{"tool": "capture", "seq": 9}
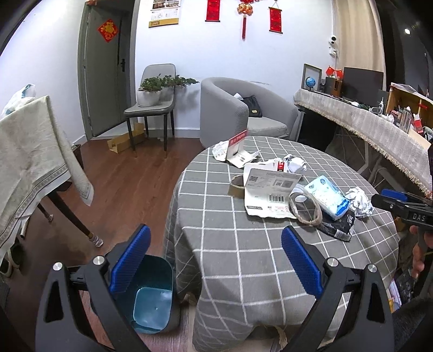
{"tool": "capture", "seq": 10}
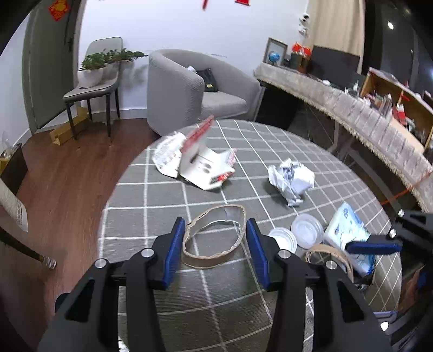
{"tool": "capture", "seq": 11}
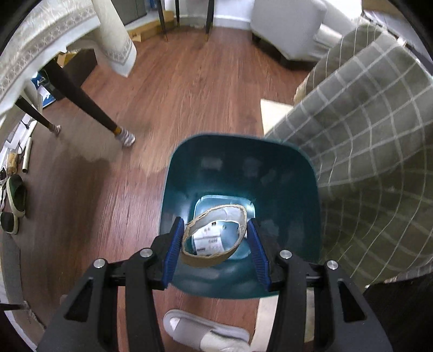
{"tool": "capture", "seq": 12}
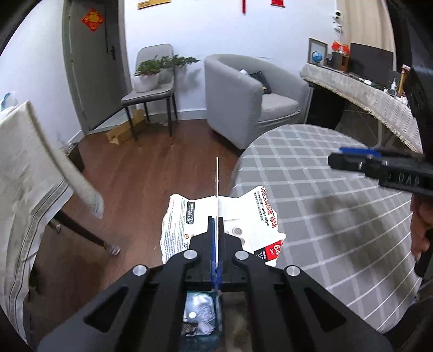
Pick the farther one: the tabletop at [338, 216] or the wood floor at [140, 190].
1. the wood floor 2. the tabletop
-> 1
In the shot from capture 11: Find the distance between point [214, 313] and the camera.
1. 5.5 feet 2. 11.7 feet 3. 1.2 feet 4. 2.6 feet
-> 3
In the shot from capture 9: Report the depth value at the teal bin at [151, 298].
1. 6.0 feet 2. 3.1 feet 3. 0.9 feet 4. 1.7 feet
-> 4
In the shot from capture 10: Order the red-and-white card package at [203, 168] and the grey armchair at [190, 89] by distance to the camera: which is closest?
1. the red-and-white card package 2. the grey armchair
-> 1
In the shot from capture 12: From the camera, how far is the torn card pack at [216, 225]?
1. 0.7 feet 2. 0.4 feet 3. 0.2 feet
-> 2
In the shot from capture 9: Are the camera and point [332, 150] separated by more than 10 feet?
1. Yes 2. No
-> 2
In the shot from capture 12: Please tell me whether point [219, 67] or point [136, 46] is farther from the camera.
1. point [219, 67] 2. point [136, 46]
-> 2
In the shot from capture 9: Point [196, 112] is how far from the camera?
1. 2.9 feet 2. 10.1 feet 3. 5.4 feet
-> 3
